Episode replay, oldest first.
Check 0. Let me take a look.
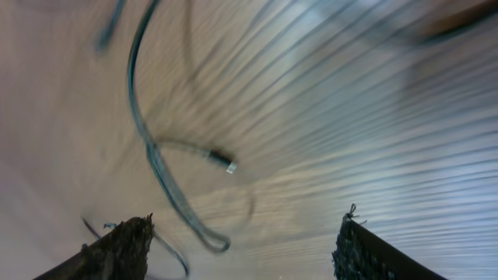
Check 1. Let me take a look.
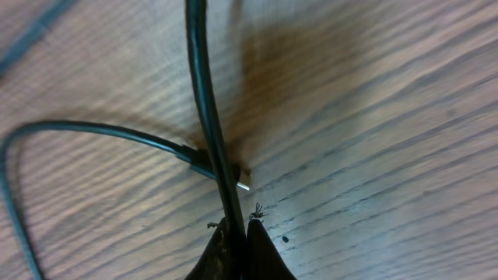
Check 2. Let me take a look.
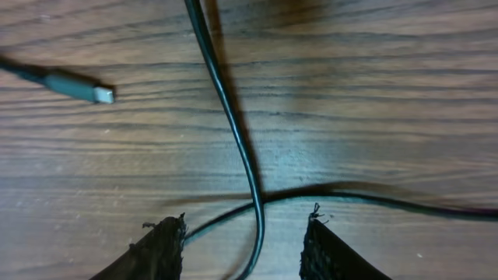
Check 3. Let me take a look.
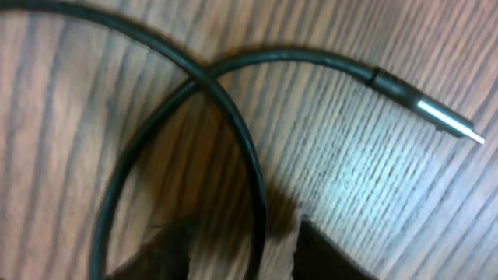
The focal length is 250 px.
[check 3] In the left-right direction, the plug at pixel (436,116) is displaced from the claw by sixty-four millimetres to the right.
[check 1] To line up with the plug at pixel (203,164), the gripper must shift left.
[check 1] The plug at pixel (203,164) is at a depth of one hundred nineteen millimetres.
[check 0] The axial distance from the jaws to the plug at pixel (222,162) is one hundred fifty-one millimetres.
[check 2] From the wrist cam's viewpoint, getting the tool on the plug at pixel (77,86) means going up.
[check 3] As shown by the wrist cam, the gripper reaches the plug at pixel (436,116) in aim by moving up.
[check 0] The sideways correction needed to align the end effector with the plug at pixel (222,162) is twenty-five millimetres to the left.
